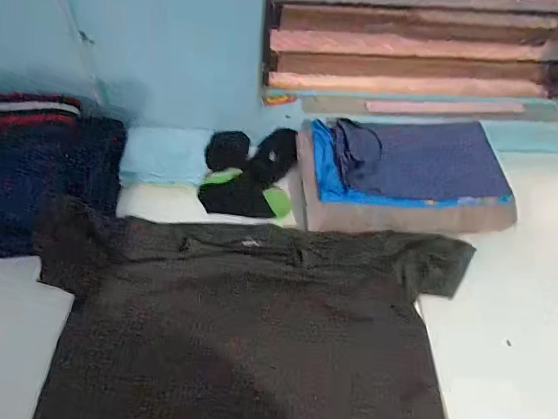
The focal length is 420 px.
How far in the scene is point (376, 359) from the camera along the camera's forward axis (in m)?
0.589

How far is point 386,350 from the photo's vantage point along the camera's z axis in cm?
59.2

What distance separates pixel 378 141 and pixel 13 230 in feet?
2.084

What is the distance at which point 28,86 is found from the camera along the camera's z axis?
2.475ft

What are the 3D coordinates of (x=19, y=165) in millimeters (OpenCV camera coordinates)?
(-457, -77, 714)

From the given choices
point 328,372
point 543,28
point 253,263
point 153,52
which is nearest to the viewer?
point 328,372

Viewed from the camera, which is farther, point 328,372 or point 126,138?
point 126,138

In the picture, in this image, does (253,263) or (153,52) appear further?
(153,52)

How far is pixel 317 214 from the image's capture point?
2.185ft

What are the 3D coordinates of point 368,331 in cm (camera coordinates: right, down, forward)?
(12.8, 17.6, 61.1)

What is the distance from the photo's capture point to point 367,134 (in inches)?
28.97

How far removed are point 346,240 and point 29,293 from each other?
0.542 metres

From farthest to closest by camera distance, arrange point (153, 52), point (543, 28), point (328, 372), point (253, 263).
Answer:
point (543, 28), point (153, 52), point (253, 263), point (328, 372)

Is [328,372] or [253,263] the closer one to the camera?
[328,372]

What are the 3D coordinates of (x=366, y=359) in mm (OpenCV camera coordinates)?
(122, 209, 592)

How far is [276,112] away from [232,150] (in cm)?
12.0

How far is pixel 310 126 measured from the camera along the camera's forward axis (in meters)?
0.791

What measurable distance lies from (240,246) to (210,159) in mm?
191

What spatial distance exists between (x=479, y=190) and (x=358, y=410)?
0.387 metres

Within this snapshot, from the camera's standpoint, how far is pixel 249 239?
0.693 metres

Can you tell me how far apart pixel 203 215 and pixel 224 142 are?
0.160m

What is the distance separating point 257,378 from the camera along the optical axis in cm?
59.8

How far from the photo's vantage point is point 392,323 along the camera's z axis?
1.993 feet
